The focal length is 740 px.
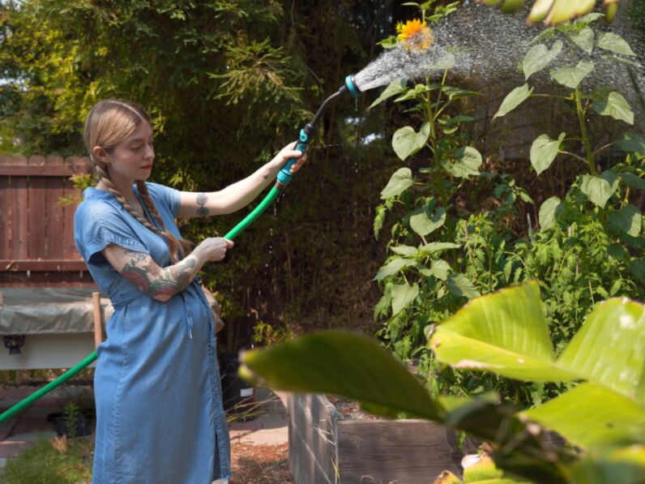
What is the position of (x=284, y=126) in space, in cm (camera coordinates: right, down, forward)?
(-24, -73, 467)

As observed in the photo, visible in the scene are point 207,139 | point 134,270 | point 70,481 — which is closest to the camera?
point 134,270

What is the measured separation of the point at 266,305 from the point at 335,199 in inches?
36.5

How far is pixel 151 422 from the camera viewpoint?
85.4 inches

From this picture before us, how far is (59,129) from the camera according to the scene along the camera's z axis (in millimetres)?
6702

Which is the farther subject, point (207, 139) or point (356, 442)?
point (207, 139)

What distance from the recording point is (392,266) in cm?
249

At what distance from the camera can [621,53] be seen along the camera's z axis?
2234mm

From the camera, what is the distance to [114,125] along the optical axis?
2210 millimetres

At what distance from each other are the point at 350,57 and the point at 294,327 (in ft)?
6.50

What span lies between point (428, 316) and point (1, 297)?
279 centimetres

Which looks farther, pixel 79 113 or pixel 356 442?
pixel 79 113

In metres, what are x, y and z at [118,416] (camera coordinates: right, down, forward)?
(-0.60, 0.51, 2.16)

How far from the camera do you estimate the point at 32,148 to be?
7.94 meters

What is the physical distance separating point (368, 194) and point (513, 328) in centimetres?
429

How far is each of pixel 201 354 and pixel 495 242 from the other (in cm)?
117

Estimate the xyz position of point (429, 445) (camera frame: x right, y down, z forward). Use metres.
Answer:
(0.35, 0.67, 2.43)

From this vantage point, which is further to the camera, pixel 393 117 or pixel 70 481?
pixel 393 117

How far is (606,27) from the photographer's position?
3.19m

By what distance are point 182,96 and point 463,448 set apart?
3.06 meters

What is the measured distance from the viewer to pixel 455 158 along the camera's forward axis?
2705 mm

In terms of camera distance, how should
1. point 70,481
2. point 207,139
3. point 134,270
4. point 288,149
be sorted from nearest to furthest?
1. point 134,270
2. point 288,149
3. point 70,481
4. point 207,139

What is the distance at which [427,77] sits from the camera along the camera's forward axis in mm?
2610
